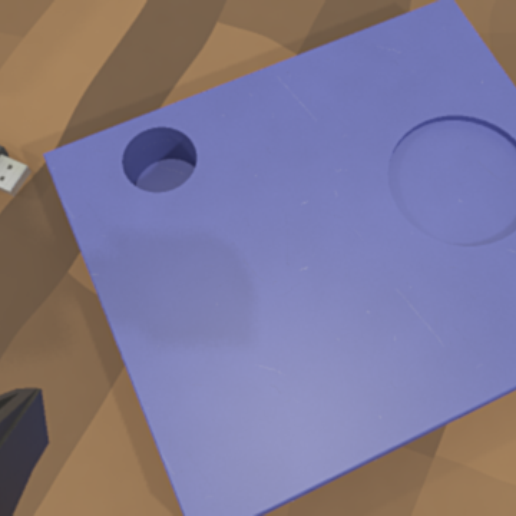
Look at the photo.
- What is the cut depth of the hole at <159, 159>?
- 23 millimeters
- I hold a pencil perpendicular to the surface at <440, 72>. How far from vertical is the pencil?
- 0 deg
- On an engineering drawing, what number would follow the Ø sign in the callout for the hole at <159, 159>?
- 26 millimeters
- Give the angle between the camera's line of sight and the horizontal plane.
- 68 deg
